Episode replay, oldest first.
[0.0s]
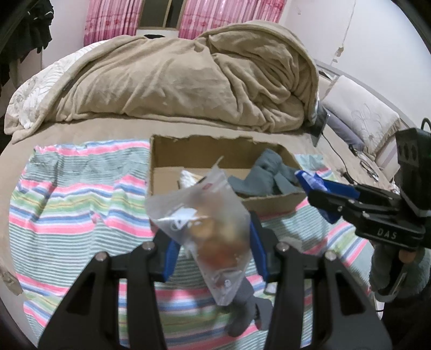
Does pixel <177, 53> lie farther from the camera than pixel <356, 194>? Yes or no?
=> yes
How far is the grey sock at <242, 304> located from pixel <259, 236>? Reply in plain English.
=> The distance from the grey sock at <242, 304> to pixel <259, 236> is 5.4 in.
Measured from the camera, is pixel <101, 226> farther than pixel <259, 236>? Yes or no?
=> yes
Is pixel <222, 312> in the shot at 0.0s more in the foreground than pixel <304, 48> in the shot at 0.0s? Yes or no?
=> yes
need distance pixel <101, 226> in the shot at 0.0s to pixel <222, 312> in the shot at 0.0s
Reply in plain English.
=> Measured in 3D, the distance from pixel <101, 226> in the shot at 0.0s to pixel <222, 312> in the shot at 0.0s is 7.4 in.
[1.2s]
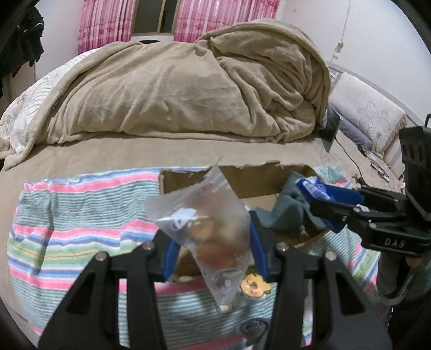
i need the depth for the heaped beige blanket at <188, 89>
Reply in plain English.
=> Along the camera's viewing axis, the heaped beige blanket at <188, 89> is 13.8 in out.
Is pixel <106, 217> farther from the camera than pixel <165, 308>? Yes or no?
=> yes
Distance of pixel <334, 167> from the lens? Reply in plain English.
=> The distance between the lens and pixel <334, 167> is 15.3 in.
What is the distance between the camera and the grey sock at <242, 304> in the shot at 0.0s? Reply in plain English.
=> The grey sock at <242, 304> in the shot at 0.0s has a depth from the camera of 5.9 in.
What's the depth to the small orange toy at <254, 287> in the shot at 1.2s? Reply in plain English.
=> The small orange toy at <254, 287> in the shot at 1.2s lies at roughly 5.8 in from the camera.
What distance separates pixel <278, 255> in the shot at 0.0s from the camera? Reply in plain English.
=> The camera depth at pixel <278, 255> in the shot at 0.0s is 2.8 in.
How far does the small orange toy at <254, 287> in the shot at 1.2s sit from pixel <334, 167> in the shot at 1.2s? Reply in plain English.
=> The segment joining pixel <334, 167> in the shot at 1.2s and the small orange toy at <254, 287> in the shot at 1.2s has a length of 16.2 in.
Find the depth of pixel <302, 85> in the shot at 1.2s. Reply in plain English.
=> From the lens, pixel <302, 85> in the shot at 1.2s is about 16.9 in away.
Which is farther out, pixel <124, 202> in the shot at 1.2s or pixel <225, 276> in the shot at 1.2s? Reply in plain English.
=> Comparing pixel <124, 202> in the shot at 1.2s with pixel <225, 276> in the shot at 1.2s, the object at greater depth is pixel <124, 202> in the shot at 1.2s.
